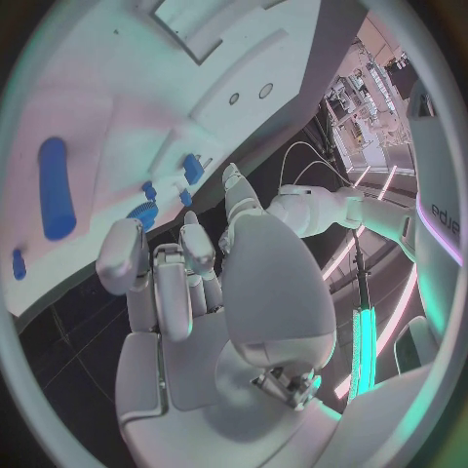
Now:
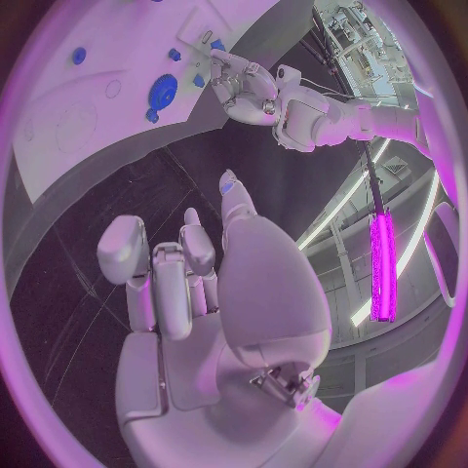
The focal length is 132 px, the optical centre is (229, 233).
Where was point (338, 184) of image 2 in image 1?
[326, 261]
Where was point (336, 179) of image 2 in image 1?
[324, 256]
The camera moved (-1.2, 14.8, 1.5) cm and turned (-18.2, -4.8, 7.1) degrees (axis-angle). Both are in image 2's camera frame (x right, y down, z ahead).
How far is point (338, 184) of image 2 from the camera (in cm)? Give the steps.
Match in image 1: (326, 261)
Lens distortion: too large to triangulate
Estimated depth ≈ 103.2 cm
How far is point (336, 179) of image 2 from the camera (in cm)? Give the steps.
Match in image 1: (324, 256)
Lens distortion: too large to triangulate
Estimated depth ≈ 101.9 cm
